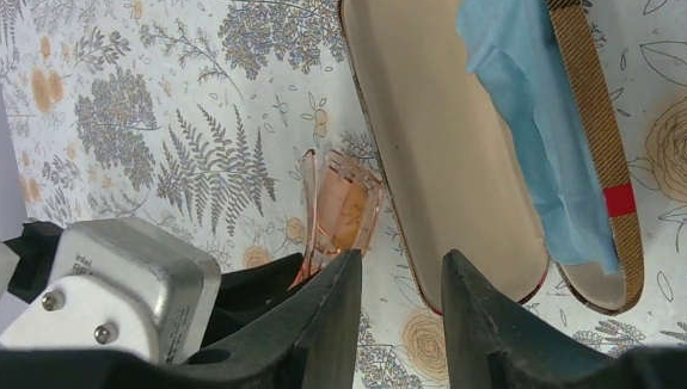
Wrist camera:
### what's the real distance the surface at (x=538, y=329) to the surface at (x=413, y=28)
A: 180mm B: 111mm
A

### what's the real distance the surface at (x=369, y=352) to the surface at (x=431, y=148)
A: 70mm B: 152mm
B

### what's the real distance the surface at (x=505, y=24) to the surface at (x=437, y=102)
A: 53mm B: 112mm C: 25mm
A

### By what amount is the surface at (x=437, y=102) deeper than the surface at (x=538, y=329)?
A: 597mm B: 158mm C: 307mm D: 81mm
B

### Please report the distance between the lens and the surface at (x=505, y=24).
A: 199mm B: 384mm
A

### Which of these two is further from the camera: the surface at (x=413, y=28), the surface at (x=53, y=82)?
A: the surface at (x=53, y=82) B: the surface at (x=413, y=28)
A

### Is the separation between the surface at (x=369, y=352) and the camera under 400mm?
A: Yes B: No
A

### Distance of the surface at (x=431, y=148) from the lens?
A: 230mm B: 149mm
A

